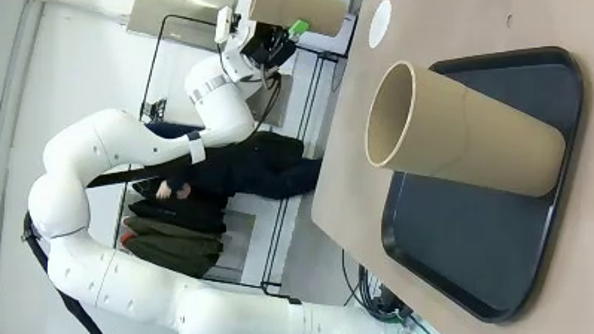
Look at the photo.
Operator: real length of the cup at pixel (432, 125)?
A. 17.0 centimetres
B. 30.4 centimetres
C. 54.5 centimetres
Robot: A.
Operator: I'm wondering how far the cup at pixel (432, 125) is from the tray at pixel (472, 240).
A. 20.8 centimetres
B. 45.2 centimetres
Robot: A.
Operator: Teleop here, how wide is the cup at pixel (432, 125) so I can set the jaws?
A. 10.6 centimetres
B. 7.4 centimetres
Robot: B.
